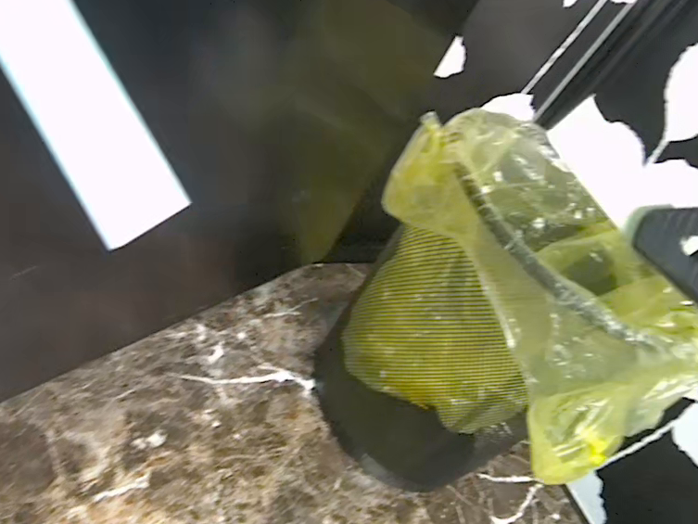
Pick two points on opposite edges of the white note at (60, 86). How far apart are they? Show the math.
Physical size ≈ 2.2 cm
Endpoints: (23, 106), (107, 61)
Apparent size = √((107 - 23)² + (106 - 61)²) = 95 px
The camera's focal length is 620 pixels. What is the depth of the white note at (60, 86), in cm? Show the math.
Distance = focal length · physical size / apparent size = 620 · 2.2 / 95 = 14.4 cm
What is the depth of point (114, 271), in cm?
26.2
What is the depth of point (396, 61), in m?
0.295
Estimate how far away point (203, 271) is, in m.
0.318
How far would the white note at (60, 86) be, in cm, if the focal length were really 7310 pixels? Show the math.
Distance = focal length · physical size / apparent size = 7310 · 2.2 / 95 = 169.3 cm
